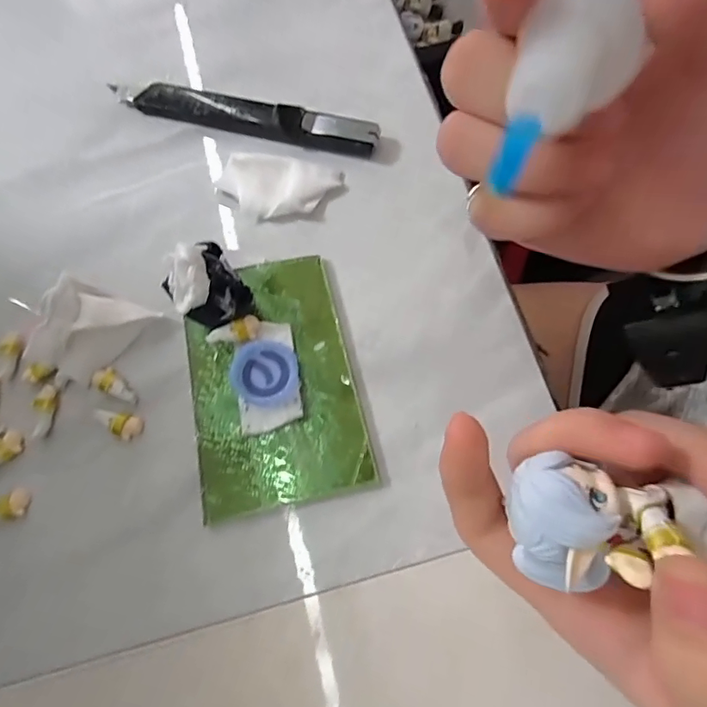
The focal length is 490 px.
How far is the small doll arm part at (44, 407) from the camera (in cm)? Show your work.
Edge pixels: (48, 383), (41, 438)
True size parallel to the image plane ~ 2.3 cm
Size in the image = sqrt((48 - 41)**2 + (438 - 383)**2) = 55 px
Depth = focal length * true size / size in the image = 490 * 2.3 / 55 = 20.5 cm
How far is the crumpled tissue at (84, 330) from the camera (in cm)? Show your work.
Edge pixels: (43, 297), (138, 336)
True size parallel to the image plane ~ 4.3 cm
Size in the image = sqrt((138 - 43)**2 + (336 - 297)**2) = 103 px
Depth = focal length * true size / size in the image = 490 * 4.3 / 103 = 20.5 cm
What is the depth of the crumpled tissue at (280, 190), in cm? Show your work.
Edge pixels: (223, 171), (344, 186)
True size parallel to the image plane ~ 5.7 cm
Size in the image = sqrt((344 - 223)**2 + (186 - 171)**2) = 122 px
Depth = focal length * true size / size in the image = 490 * 5.7 / 122 = 22.9 cm
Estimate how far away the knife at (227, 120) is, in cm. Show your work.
Edge pixels: (109, 87), (379, 142)
True size parallel to the image plane ~ 13.4 cm
Size in the image = sqrt((379 - 109)**2 + (142 - 87)**2) = 276 px
Depth = focal length * true size / size in the image = 490 * 13.4 / 276 = 23.8 cm
